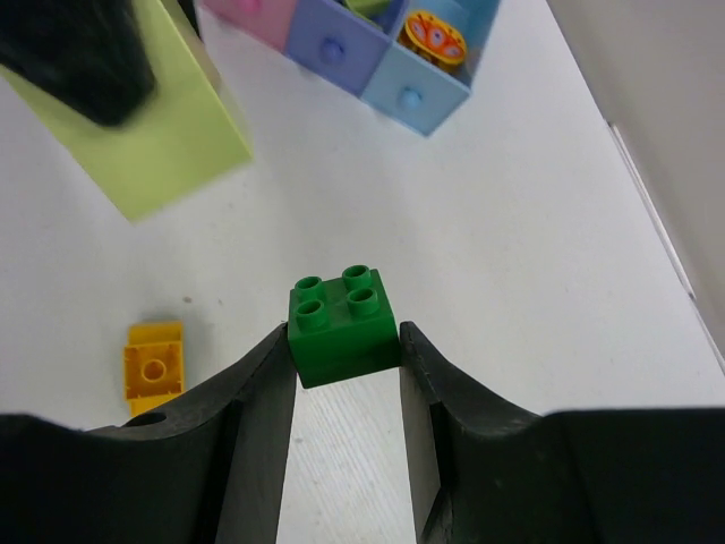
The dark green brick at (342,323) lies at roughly 13.0 cm from the camera.
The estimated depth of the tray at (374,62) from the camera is 35.7 cm.
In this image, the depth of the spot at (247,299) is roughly 33.3 cm.
